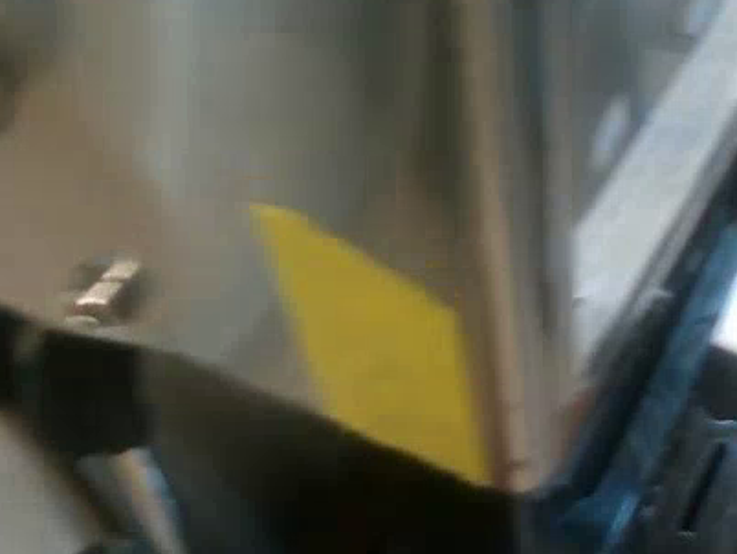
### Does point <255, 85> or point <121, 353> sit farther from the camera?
point <121, 353>

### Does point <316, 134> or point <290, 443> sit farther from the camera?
point <290, 443>

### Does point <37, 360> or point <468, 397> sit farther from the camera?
point <37, 360>

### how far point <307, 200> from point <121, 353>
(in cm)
10.5 cm

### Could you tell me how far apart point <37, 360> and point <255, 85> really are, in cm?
10.8 cm

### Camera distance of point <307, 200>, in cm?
12.0 cm

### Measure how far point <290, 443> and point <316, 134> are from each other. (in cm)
20.8 cm

